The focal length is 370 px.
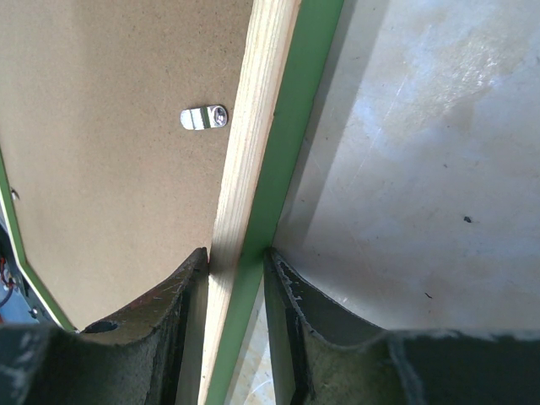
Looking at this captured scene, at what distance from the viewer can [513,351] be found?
34 mm

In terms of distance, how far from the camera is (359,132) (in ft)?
0.358

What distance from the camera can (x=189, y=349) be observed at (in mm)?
87

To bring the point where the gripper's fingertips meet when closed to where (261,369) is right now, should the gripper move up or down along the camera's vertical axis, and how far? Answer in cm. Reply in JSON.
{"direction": "down", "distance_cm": 6.3}

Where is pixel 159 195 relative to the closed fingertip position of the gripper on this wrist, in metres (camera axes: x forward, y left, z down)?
(0.022, 0.040, -0.025)

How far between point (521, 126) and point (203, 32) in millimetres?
96

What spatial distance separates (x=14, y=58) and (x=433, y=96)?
27.6 centimetres

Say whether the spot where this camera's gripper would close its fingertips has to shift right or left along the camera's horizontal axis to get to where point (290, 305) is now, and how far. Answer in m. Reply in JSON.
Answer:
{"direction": "right", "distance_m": 0.018}

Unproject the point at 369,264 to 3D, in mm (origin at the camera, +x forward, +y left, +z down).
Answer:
(122, -32, 20)

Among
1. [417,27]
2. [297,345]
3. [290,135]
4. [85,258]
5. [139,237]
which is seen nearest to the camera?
[297,345]

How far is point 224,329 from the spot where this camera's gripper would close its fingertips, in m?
0.036

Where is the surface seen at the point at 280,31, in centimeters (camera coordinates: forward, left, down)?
(9.4, -0.3, -4.4)

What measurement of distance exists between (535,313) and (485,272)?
14 millimetres

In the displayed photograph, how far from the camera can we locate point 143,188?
17.9 cm

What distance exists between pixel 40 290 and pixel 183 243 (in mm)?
324

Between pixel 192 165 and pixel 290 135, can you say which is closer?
pixel 290 135

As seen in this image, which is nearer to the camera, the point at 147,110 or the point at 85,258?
the point at 147,110

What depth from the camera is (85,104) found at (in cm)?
19.2

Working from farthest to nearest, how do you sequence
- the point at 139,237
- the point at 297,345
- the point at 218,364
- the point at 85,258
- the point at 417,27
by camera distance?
the point at 85,258 > the point at 139,237 > the point at 218,364 > the point at 417,27 > the point at 297,345

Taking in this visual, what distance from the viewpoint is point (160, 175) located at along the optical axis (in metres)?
0.164

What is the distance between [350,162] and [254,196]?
0.032m

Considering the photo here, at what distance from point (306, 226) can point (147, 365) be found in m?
0.091

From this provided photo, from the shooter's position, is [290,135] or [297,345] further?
[290,135]

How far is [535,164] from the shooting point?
0.277 ft

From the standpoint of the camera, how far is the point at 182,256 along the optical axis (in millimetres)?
174

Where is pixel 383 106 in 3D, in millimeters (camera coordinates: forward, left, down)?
(102, -31, -26)

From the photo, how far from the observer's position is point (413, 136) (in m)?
0.100
